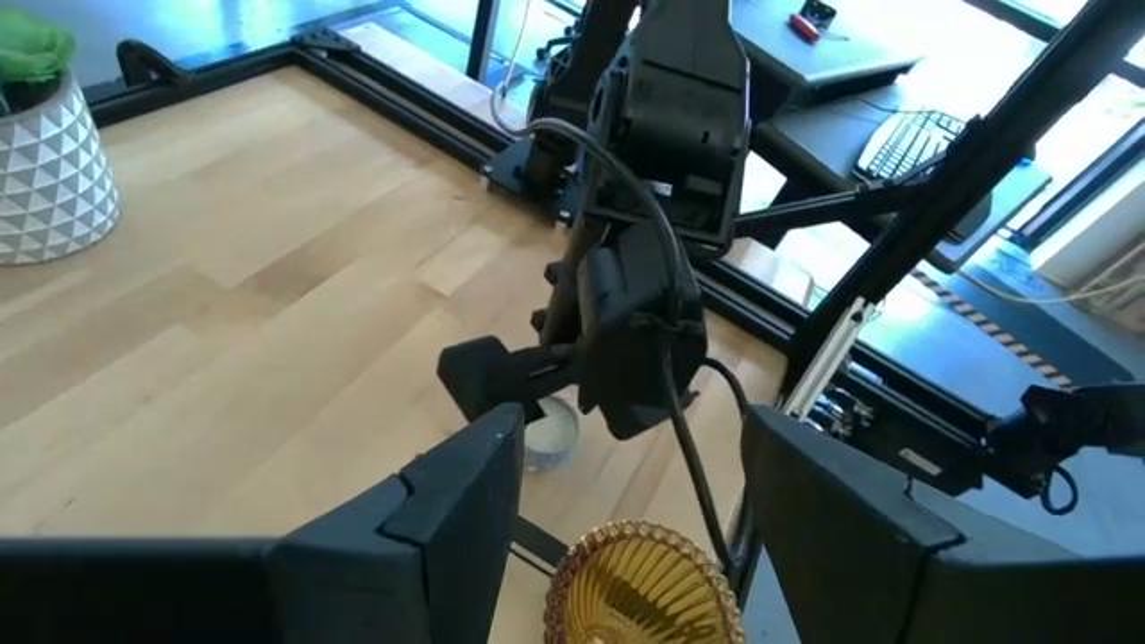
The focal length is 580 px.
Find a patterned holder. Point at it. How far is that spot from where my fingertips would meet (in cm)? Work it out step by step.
Where the fingertips would meet: at (631, 429), depth ≈ 11.0 cm
Patterned holder: at (58, 186), depth ≈ 43.2 cm
Forward = object depth - fingertip depth = 43.2 - 11.0 = 32.2 cm
Right of the fingertips ≈ -40.2 cm
Down from the fingertips ≈ -12.5 cm
Straight-line distance = √(forward² + right² + down²) = √(32.2² + (-40.2)² + (-12.5)²) = 53.0 cm
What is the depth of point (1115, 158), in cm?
264.0
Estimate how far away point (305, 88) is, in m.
0.718
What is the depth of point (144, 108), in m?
0.603
